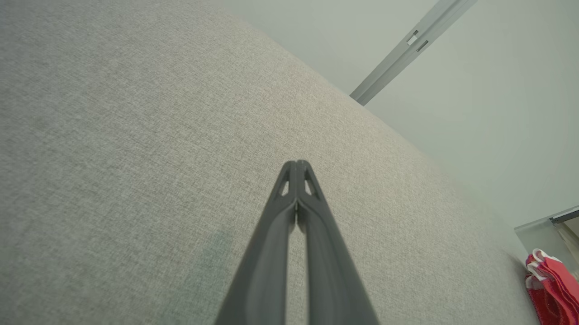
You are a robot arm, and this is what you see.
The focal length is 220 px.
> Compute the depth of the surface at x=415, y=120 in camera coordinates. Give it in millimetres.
Roughly 716 millimetres.
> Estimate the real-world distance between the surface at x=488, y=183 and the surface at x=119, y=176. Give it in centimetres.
107.7 centimetres
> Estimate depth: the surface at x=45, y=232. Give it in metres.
Somewhere near 0.097 metres.
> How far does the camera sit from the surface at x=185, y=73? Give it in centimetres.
19.5 centimetres, roughly.
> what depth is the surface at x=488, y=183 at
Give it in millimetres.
800 millimetres from the camera.
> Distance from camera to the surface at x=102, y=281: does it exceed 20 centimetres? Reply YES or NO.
NO
